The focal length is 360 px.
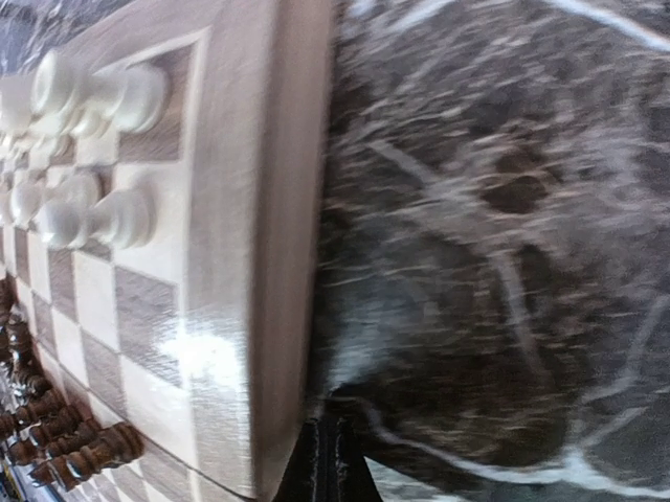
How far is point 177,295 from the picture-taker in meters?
0.083

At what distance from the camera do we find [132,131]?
8.3 cm

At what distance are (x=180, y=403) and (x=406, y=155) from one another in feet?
0.293

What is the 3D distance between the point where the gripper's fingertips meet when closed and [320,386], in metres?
0.014

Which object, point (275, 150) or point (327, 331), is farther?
point (327, 331)

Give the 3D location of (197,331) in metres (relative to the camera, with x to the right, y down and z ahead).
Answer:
(-0.031, 0.019, 0.082)

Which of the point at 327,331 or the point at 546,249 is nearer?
the point at 546,249

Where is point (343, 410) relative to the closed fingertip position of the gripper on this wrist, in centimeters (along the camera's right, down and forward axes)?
(0.5, -0.7, 0.1)

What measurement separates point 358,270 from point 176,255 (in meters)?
0.045

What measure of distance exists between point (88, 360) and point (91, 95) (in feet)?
0.320

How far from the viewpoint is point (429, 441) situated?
0.084 meters

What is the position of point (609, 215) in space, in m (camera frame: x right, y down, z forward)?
(0.061, -0.008, 0.060)

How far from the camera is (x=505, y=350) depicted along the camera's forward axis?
0.242 ft

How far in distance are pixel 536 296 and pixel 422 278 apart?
27 mm

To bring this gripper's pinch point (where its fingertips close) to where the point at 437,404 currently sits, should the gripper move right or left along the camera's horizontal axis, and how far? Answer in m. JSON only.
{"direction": "right", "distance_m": 0.028}

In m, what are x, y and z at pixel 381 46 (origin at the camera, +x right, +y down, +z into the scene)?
(0.014, -0.051, 0.078)

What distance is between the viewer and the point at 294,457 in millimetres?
72

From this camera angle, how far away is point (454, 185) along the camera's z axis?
0.247 feet

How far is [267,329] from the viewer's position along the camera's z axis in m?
0.079

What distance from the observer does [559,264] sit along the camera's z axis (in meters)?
0.066

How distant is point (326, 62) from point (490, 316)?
0.072 meters

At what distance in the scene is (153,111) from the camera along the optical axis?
0.079 m

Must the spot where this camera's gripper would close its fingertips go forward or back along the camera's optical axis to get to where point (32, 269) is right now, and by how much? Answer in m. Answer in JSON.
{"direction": "forward", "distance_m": 0.042}

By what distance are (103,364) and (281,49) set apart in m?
0.118
